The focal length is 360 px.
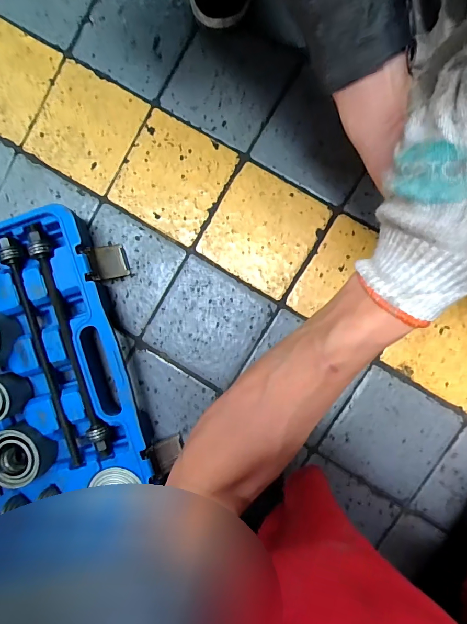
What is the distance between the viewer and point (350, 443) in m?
0.533

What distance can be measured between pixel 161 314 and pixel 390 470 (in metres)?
0.411

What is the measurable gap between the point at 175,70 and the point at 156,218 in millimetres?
211

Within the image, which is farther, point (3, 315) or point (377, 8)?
point (3, 315)

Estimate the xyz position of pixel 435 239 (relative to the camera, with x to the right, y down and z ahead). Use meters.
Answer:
(0.123, -0.043, 0.234)

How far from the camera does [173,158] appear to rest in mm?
547

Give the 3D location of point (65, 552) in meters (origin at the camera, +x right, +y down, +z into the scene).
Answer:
(-0.226, 0.325, 0.453)

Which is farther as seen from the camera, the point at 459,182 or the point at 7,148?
the point at 7,148

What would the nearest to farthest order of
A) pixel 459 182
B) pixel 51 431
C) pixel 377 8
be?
pixel 459 182
pixel 377 8
pixel 51 431

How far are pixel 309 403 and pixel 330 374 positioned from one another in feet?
0.097

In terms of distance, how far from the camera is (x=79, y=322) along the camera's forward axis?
1.686ft

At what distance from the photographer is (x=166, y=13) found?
1.778ft

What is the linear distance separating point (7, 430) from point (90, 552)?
0.215 metres

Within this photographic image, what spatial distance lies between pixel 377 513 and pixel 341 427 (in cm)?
14.1

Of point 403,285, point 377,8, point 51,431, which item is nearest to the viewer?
point 403,285

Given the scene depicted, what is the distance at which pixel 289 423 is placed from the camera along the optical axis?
11.31 inches

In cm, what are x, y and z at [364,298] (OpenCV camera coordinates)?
(9.7, -0.9, 27.8)

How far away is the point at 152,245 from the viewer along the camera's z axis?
549 millimetres

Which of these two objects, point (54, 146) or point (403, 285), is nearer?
point (403, 285)

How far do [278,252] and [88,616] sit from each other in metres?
0.613

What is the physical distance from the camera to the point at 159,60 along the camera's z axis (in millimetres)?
544

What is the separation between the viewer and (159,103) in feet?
1.790

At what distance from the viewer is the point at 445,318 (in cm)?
52.9
